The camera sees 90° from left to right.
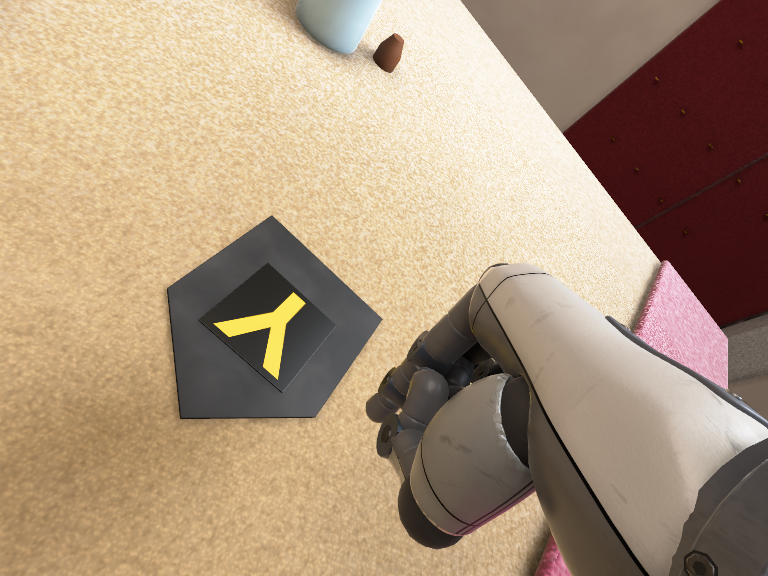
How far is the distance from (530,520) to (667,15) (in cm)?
213.8

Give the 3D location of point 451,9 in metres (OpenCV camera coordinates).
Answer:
(0.157, -0.647, 0.896)

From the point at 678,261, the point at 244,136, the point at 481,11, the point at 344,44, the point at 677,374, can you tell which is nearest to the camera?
the point at 677,374

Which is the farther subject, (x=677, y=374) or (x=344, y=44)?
(x=344, y=44)

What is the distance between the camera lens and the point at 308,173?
0.377 meters

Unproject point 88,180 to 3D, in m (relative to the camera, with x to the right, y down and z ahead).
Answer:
(-0.196, -0.071, 0.256)

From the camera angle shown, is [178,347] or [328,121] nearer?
[178,347]

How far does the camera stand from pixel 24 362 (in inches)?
7.74

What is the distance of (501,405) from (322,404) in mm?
199

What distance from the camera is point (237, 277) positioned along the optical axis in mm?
281

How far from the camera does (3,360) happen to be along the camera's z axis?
19.3 centimetres

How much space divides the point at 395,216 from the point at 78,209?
0.898ft

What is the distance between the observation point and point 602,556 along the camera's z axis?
0.208ft

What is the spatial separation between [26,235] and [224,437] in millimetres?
163

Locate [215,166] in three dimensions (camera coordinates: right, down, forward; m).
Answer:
(-0.139, -0.100, 0.319)

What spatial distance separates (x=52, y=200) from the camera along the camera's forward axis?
0.239m

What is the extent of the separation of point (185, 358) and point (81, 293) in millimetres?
68

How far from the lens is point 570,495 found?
0.069 m

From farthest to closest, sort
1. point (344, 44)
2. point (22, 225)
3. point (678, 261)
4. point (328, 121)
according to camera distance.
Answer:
point (678, 261), point (344, 44), point (328, 121), point (22, 225)

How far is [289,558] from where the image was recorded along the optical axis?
222 millimetres

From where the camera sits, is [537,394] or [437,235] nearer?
[537,394]

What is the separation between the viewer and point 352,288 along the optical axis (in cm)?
34.1

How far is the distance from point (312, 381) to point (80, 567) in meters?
0.146
